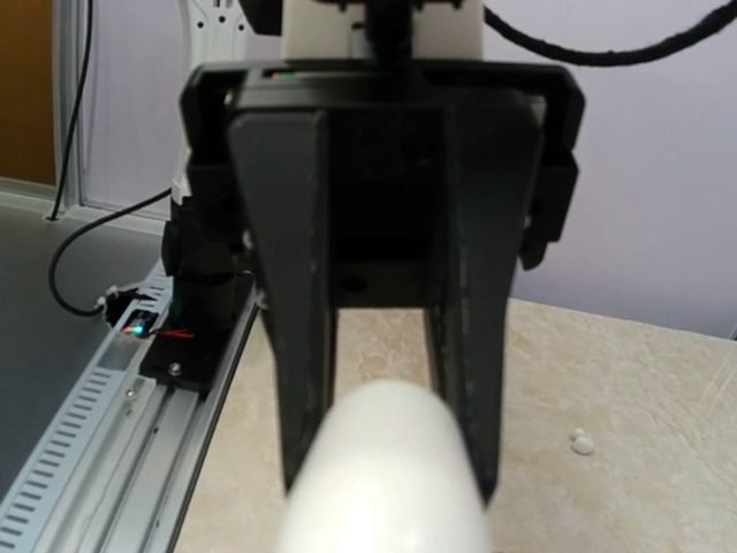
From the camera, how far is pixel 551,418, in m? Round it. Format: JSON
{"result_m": 0.57}

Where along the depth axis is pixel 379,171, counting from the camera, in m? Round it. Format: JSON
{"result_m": 0.13}

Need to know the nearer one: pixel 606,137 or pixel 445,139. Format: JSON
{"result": "pixel 445,139"}

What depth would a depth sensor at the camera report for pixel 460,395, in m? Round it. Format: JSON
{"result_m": 0.10}

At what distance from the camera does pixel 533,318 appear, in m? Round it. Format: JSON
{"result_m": 0.73}

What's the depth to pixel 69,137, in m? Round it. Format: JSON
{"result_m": 0.69}

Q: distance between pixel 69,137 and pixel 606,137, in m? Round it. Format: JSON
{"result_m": 0.68}

